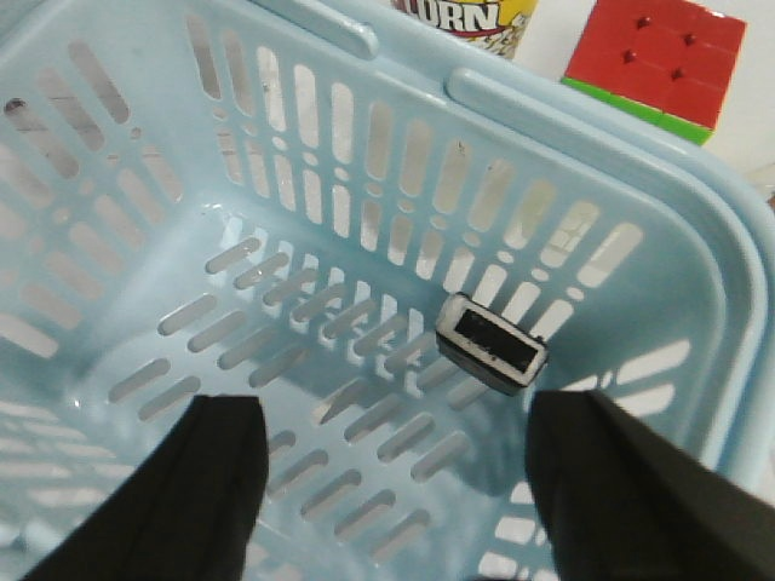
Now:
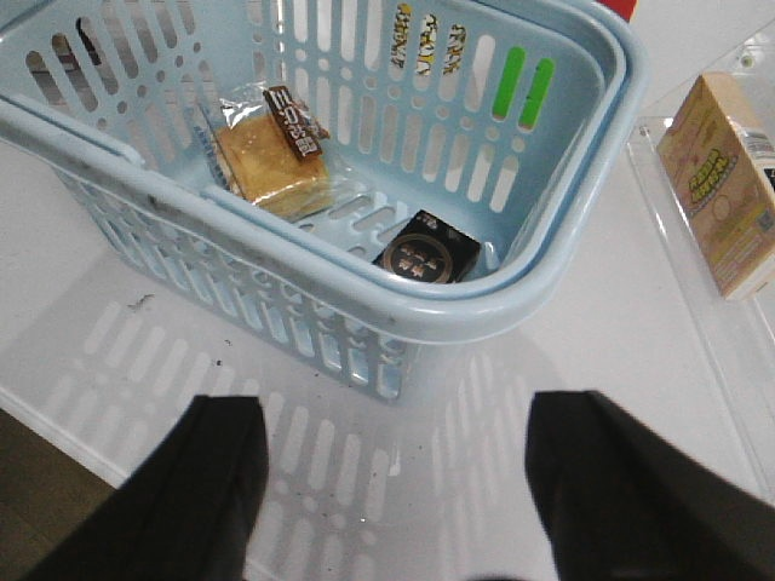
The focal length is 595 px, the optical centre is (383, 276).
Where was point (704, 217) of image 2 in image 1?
out of view
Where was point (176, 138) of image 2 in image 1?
[121, 246]
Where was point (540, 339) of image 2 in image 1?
hidden
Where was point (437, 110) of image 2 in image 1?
[466, 236]
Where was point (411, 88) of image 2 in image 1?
[430, 208]
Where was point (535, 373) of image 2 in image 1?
hidden
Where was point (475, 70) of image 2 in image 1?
[521, 211]
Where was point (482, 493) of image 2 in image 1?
out of view
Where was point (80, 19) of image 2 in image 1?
out of view
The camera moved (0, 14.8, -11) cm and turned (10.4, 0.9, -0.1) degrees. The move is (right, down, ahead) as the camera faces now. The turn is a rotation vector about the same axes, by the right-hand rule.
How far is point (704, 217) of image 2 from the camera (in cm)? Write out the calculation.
In image 1: out of view, so can't triangulate
Depth ≈ 45.4 cm
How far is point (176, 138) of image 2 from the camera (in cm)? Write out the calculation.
In image 1: (121, 246)
Lens distortion: small
Without the rotation = (121, 246) rotated by (-10.4, -0.9, 0.1) degrees = (108, 354)
Parallax in y = 354 - 138 = 216 px
Pixels from centre = 354 - 276 = 78 px
Depth = (focal length × move down - pixels from centre × move ahead) / parallax = (595 × 14.8 - 78 × (-11)) / 216 = (8806 - (-858)) / 216 = 9664 / 216 = 44.7 cm
